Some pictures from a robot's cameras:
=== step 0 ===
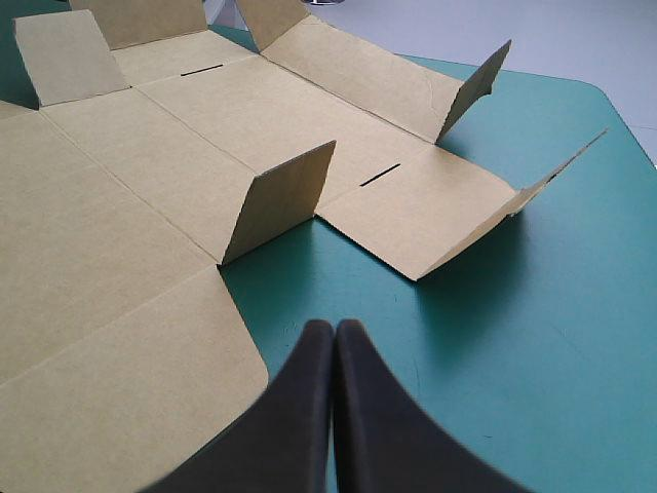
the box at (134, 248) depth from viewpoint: 14.1 inches
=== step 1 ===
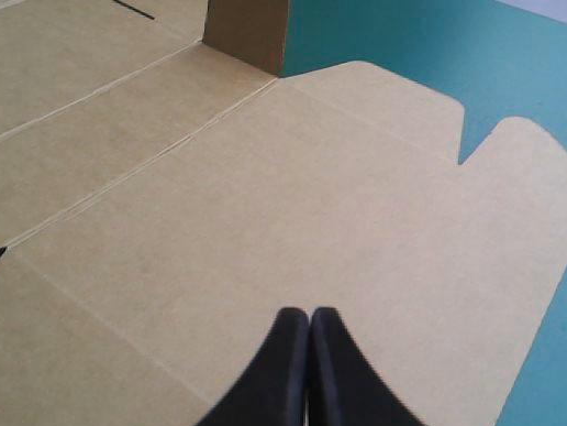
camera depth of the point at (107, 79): 17.6 inches
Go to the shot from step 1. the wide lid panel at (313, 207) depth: 14.8 inches
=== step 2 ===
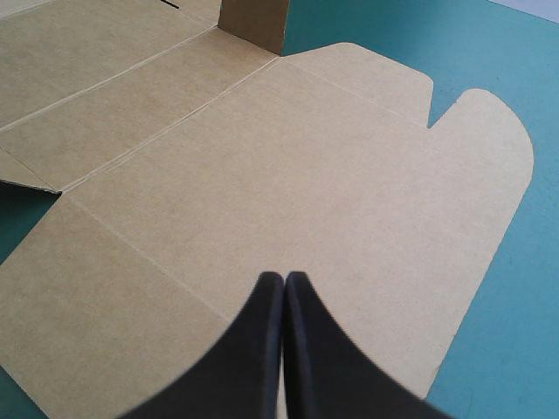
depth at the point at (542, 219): 14.1 inches
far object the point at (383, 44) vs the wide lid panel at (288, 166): the point at (383, 44)
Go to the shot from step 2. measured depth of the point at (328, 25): 20.9 inches
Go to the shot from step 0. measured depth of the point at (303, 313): 13.0 inches
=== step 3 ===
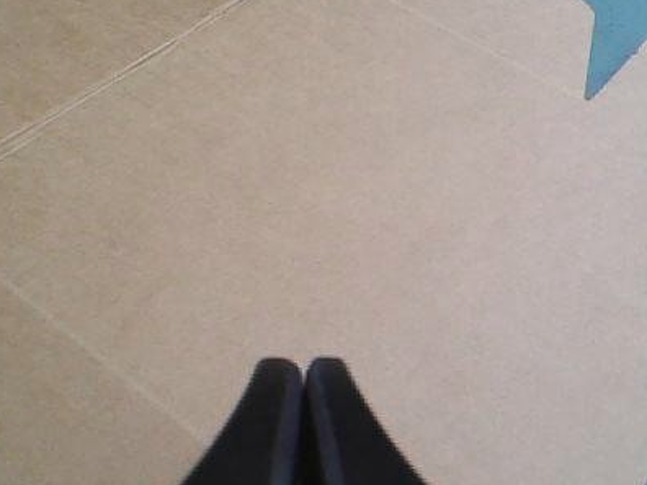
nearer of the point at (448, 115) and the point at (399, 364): the point at (399, 364)
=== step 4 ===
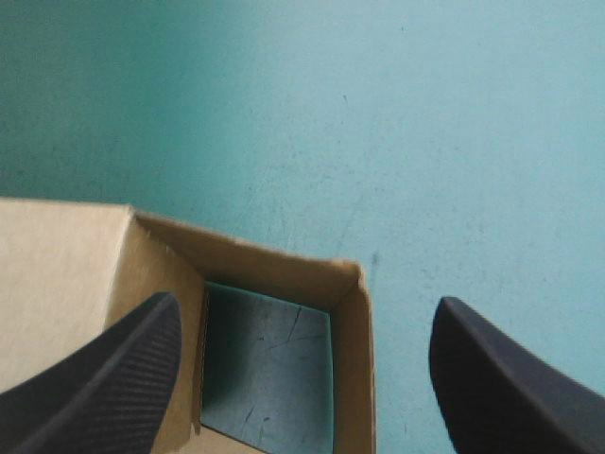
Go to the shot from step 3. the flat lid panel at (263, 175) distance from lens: 13.7 inches
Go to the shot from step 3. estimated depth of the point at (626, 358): 12.8 inches
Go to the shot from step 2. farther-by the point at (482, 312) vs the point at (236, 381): 8.8 inches
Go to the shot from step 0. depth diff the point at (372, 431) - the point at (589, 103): -22.7 inches
